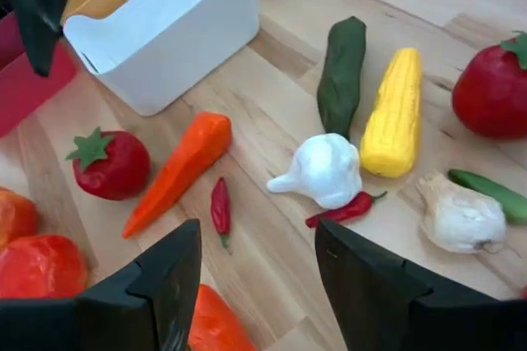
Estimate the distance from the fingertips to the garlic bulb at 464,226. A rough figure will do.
The gap is 16 centimetres.
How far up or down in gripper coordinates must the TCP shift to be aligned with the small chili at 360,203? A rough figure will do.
Go 4 centimetres down.
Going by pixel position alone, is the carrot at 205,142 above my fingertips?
Yes.
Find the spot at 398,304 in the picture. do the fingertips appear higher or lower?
In the picture, the fingertips appear higher than the spot at 398,304.
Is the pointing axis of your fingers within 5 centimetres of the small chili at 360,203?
no
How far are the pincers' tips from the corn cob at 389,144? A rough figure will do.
17 centimetres from the fingertips.
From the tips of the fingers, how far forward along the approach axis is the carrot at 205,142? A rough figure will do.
19 centimetres or so.
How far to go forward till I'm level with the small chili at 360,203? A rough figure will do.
Roughly 12 centimetres.
